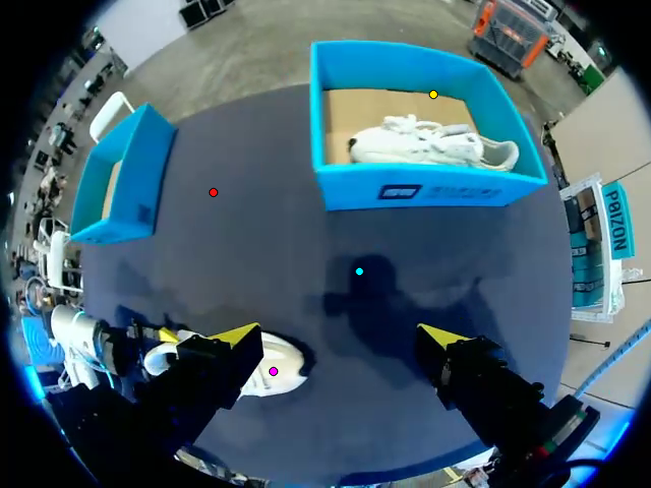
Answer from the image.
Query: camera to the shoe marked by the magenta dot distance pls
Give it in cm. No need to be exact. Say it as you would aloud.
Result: Twenty-six centimetres.
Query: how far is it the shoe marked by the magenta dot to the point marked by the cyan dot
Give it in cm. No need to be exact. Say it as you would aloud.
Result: Twenty centimetres.
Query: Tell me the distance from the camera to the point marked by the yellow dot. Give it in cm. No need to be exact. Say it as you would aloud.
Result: Thirty-eight centimetres.
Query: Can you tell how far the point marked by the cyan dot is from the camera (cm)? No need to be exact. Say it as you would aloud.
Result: Thirty-four centimetres.
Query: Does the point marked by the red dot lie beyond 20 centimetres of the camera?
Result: Yes.
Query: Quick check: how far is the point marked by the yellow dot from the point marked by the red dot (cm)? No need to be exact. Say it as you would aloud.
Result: Fifty-four centimetres.
